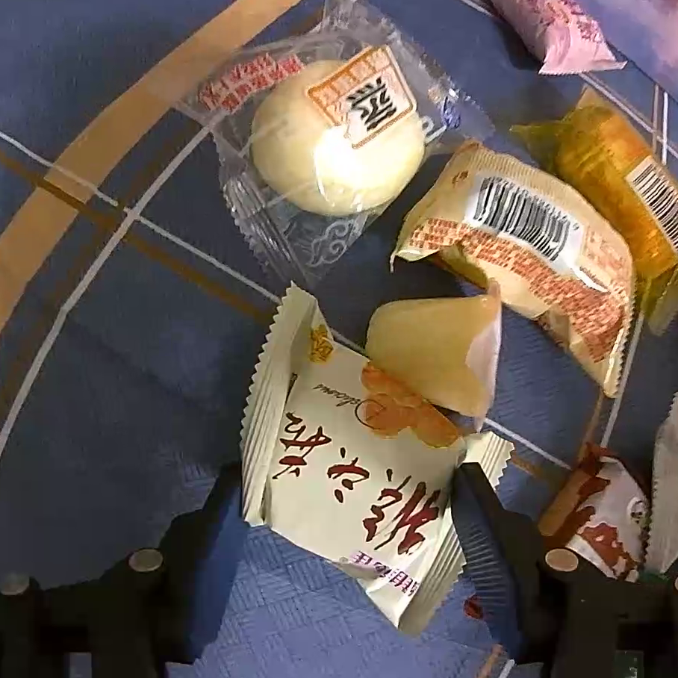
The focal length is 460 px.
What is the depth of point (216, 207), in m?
0.151
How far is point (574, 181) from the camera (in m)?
0.171
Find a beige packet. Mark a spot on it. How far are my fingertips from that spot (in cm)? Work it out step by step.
Where the fingertips would meet: pixel (347, 473), depth ≈ 13.1 cm
Beige packet: pixel (348, 461), depth ≈ 11.4 cm
Forward = object depth − fingertip depth = 11.4 − 13.1 = -1.7 cm
Right of the fingertips ≈ 0.0 cm
Down from the fingertips ≈ -0.8 cm
Distance = √(forward² + right² + down²) = √((-1.7)² + 0.0² + (-0.8)²) = 1.9 cm
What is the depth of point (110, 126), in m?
0.148
